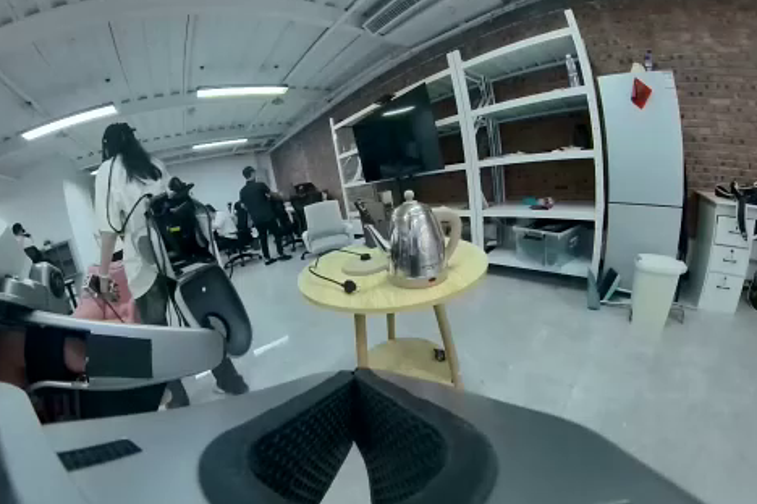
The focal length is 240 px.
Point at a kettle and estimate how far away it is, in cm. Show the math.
Pixel: (419, 252)
Opposite edges: (403, 287), (433, 208)
Span in the image = √((433 - 403)² + (287 - 208)²) = 85 px
True span ≈ 19.7 cm
Distance = focal length · true span / span in the image = 240 · 19.7 / 85 = 55.6 cm
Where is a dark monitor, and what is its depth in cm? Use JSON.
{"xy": [398, 142], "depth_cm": 216.1}
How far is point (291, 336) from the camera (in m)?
1.711
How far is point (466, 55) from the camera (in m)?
2.086
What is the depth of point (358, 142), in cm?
268.1
